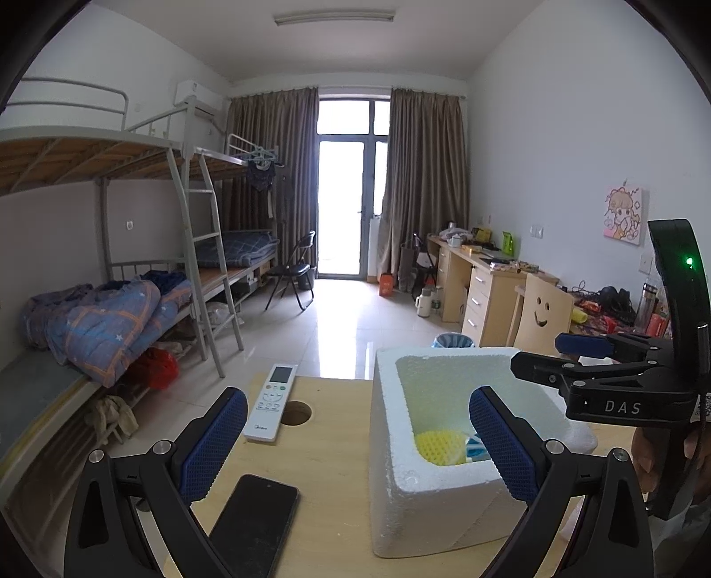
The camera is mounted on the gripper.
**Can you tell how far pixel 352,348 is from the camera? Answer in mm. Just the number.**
2110

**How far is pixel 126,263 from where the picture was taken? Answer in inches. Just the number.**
59.9

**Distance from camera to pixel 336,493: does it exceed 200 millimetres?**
yes

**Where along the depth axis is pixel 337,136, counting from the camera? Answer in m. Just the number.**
3.177

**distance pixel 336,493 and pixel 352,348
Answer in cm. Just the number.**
183.9

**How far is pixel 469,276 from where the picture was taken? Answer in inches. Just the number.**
93.4

